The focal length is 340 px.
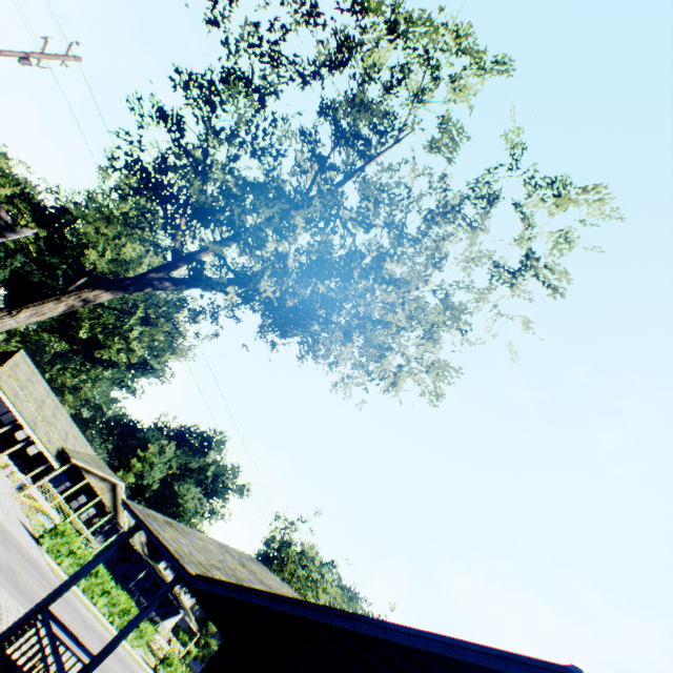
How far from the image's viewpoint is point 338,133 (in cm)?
852

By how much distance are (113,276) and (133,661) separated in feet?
107

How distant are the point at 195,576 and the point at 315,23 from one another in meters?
12.0

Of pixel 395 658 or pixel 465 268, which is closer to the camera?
pixel 395 658

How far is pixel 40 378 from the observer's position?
38.6 meters

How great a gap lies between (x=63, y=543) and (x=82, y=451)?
17451 millimetres

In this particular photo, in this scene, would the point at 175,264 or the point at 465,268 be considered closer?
the point at 465,268

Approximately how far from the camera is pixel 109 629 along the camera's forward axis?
26125 millimetres

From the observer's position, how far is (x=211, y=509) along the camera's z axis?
69188mm

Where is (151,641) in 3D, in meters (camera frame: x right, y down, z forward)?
(-23.60, 39.06, 43.03)

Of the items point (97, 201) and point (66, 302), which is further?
point (97, 201)

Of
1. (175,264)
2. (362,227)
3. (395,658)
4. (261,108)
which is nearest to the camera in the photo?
(395,658)

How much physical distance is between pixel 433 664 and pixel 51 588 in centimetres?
2546

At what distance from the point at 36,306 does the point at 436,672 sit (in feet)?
34.7

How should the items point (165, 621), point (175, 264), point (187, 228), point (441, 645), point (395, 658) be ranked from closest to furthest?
point (441, 645), point (395, 658), point (187, 228), point (175, 264), point (165, 621)

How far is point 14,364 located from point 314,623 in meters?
43.2

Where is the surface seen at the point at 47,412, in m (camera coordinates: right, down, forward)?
(-31.10, 8.21, 36.25)

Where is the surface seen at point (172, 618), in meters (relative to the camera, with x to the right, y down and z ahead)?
(-24.28, 41.93, 49.97)

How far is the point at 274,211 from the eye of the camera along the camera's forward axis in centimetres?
732

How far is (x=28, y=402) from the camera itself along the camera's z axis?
3375 centimetres

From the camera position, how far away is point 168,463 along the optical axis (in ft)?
220

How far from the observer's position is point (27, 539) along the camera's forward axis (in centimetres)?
2230

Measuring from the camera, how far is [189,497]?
62875mm
